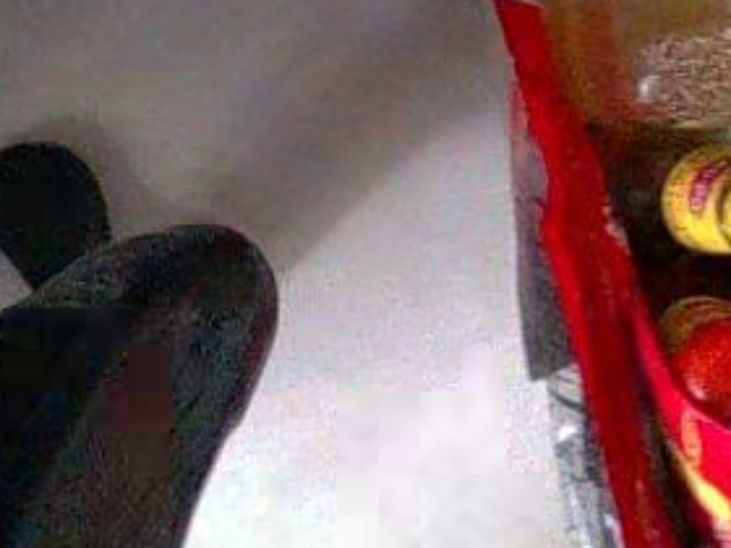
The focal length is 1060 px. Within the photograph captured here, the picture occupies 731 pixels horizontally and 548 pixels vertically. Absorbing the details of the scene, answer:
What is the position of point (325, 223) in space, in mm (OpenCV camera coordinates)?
(-22, -31, 630)

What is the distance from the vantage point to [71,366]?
72 mm

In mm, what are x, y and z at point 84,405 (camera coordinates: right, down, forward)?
(-17, 8, 70)

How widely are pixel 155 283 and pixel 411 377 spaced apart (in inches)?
22.65

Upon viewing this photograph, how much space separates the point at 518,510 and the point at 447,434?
0.07m

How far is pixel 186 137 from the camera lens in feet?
2.01

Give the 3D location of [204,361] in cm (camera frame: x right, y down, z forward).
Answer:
(-1.3, 0.7, 9.1)

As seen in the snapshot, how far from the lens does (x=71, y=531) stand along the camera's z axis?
2.74 inches

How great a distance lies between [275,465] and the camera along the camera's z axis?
65.2 cm

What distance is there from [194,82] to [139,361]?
54.6 cm

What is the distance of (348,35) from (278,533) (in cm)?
30.0

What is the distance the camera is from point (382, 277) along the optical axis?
63.6 centimetres

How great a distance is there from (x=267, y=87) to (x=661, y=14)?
1.195 ft

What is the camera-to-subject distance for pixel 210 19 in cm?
59.8

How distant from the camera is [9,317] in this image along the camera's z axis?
0.253 ft

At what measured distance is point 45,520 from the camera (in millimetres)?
66

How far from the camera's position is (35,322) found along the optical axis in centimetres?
7.6

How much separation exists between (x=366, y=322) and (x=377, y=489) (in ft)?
0.34
